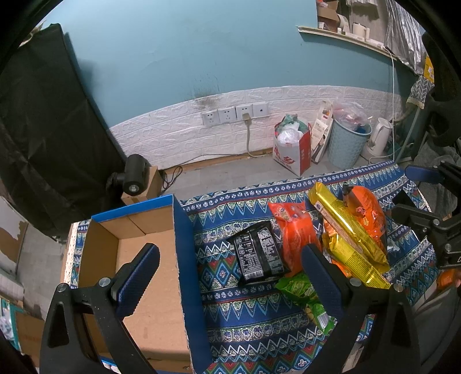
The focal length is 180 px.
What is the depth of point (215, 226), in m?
0.366
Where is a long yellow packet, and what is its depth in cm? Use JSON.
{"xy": [332, 208], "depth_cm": 27.6}
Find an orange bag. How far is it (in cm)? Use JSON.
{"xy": [293, 220], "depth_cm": 29.7}
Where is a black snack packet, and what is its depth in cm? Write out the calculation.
Pixel: (256, 251)
Edge pixels: (236, 257), (277, 246)
Apparent size = √((277 − 236)² + (257 − 246)²) = 42 px
Physical size ≈ 7.1 cm
Distance = focal length × physical size / apparent size = 180 × 7.1 / 42 = 30.4 cm
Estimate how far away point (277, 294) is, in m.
0.268
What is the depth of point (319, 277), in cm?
8.0
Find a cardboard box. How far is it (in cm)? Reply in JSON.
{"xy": [154, 179], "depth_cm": 91.3}
